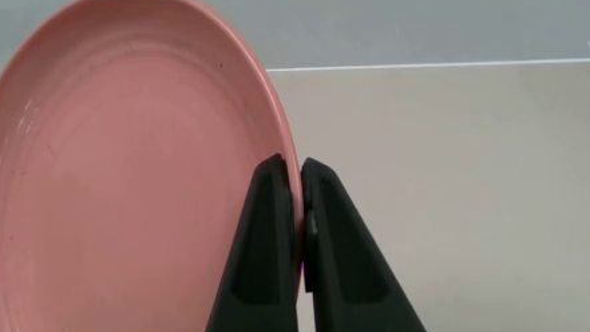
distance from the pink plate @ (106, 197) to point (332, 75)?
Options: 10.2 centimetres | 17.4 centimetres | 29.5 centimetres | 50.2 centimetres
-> 50.2 centimetres
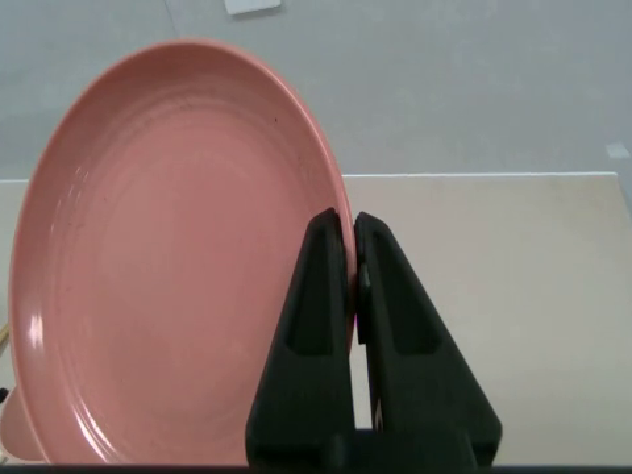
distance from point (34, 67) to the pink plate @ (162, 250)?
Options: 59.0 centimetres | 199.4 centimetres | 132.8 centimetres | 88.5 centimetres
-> 88.5 centimetres
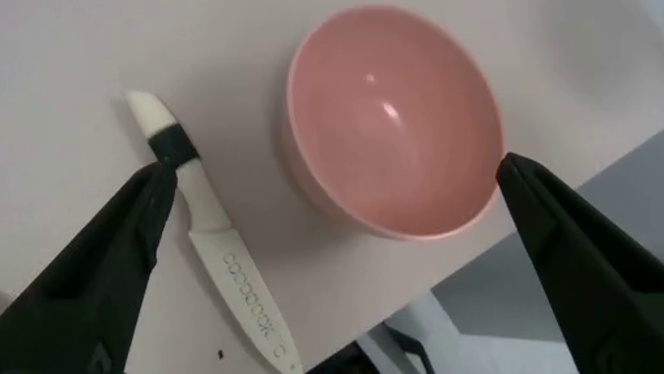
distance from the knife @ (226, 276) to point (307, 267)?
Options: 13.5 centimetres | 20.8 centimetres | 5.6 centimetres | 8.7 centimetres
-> 5.6 centimetres
